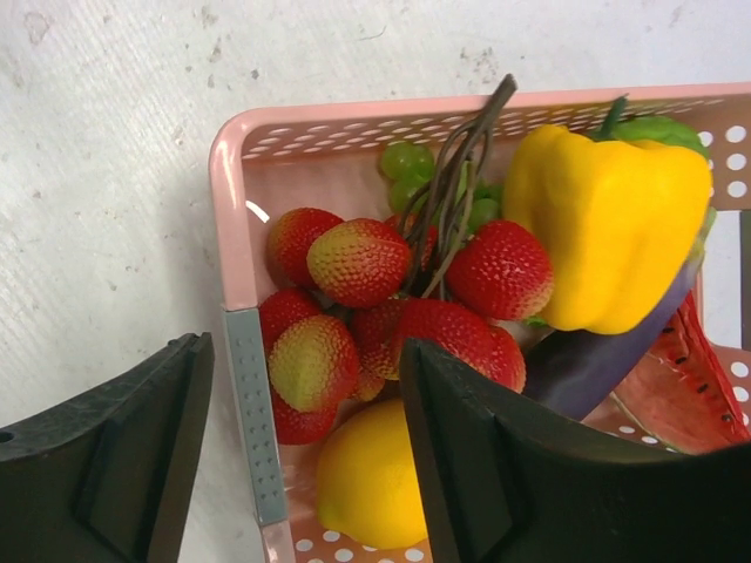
Q: Suppose the purple eggplant located at [584, 364] slid a tiny bit right within the picture. Would its on-screen distance from the lemon located at [373, 481] grow?
A: yes
Q: Of the right or left border of the picture, which does the pink basket located at [234, 235] sit away from?
A: right
Q: To wedge a folded napkin into the gap between the lemon located at [373, 481] and the yellow pepper located at [608, 223], which side of the yellow pepper located at [608, 223] should it go against, from the camera's view: right or left?
A: left
Q: Suppose the camera faces due south. Is the grey handle strip located at [254, 411] on the west or east side of the purple eggplant located at [584, 364]?
A: east
